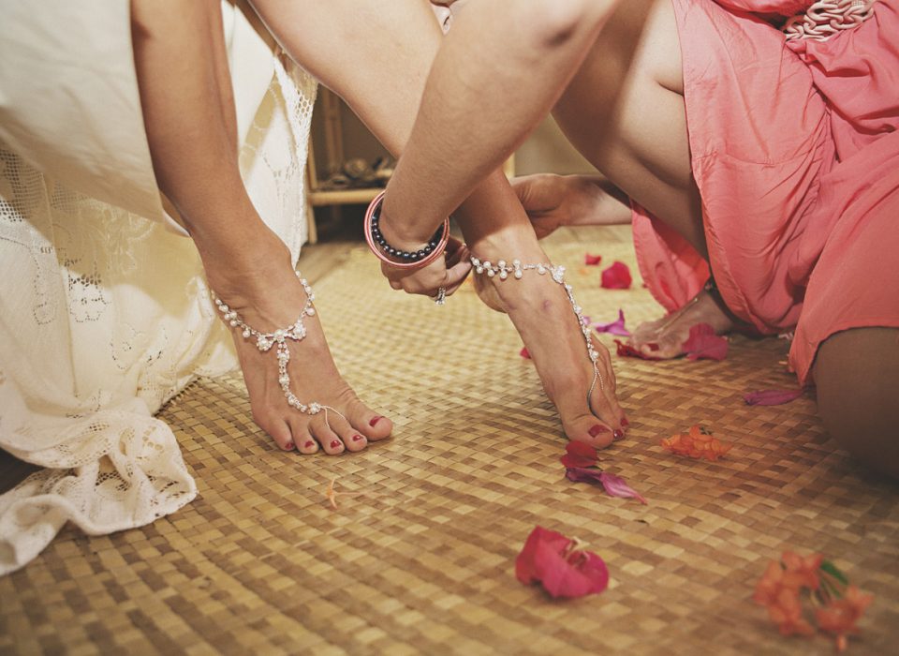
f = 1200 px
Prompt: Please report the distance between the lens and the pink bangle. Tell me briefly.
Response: Looks like 1022 mm.

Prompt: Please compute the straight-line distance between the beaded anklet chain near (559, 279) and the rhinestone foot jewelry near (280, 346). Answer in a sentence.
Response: I get 251 mm.

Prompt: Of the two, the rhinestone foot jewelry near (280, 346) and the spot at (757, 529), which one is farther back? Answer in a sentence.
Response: The rhinestone foot jewelry near (280, 346), it's more distant.

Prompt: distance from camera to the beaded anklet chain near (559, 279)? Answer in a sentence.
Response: It's about 1040 mm away.

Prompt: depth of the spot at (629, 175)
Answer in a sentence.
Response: That's 1141 mm.

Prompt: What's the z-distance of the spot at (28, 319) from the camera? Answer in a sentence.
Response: It's about 1000 mm away.

